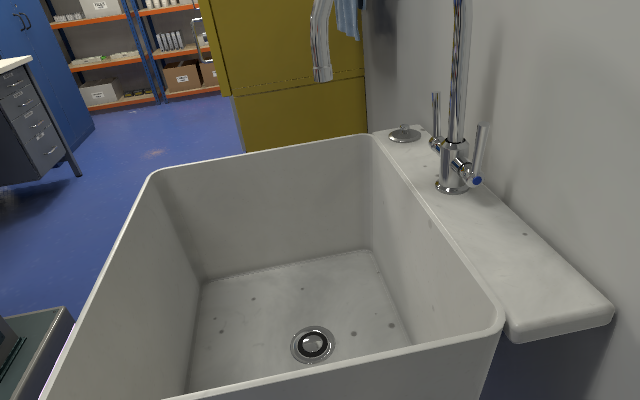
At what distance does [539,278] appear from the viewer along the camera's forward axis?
44.9cm

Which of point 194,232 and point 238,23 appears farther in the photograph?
point 238,23

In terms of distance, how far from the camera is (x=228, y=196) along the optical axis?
883 mm

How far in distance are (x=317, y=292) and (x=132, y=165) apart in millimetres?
2641

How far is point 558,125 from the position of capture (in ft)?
1.467

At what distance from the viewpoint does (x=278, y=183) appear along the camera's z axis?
34.89 inches

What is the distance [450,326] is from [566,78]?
13.66 inches

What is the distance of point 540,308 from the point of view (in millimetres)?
413

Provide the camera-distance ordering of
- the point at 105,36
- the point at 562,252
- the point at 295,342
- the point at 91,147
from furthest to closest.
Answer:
the point at 105,36
the point at 91,147
the point at 295,342
the point at 562,252

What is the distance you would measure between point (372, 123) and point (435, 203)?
77.3 cm

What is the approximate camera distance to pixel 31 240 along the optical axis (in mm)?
2288

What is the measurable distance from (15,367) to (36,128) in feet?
6.310

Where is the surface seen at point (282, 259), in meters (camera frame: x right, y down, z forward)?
(-0.094, 0.150, 0.984)

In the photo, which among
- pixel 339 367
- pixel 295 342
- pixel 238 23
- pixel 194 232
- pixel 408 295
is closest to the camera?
pixel 339 367

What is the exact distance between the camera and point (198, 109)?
4.095 metres

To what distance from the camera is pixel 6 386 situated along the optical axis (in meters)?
1.130

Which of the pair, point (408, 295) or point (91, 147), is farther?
point (91, 147)

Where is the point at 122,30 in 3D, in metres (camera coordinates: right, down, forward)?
(-2.215, -1.901, 4.378)

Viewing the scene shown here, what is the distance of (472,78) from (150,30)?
4.703m

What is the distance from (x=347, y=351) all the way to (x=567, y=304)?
0.442 m

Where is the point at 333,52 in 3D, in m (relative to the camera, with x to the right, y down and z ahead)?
(0.043, -0.470, 1.245)

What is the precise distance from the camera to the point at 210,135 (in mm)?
3402

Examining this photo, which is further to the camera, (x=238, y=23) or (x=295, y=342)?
(x=238, y=23)
